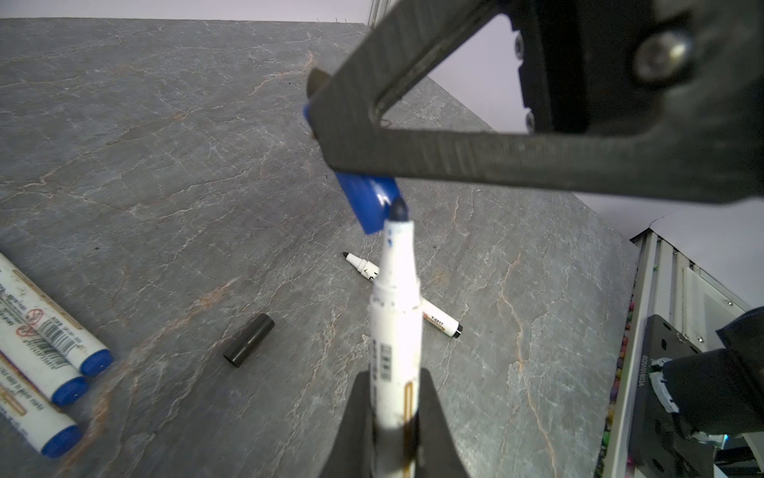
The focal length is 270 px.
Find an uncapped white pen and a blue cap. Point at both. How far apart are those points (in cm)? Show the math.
Uncapped white pen: pixel (395, 315), depth ≈ 5.9 cm
Blue cap: pixel (368, 203), depth ≈ 6.9 cm
Gap across the image ≈ 2.5 cm
Depth gap = 6.9 - 5.9 = 1.0 cm
Total distance = sqrt(gap across the image^2 + depth gap^2) = sqrt(2.5^2 + 1.0^2) = 2.7 cm
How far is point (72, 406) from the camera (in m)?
0.150
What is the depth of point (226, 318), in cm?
19.7
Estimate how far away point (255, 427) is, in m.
0.168
